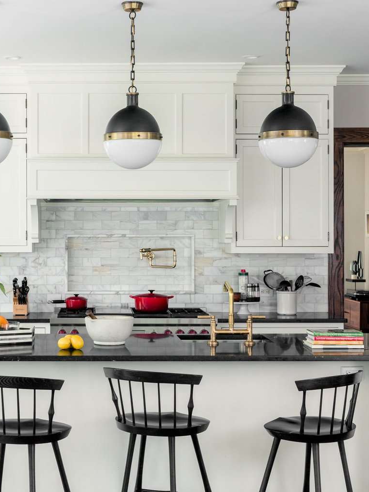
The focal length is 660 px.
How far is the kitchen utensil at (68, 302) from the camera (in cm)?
507.8
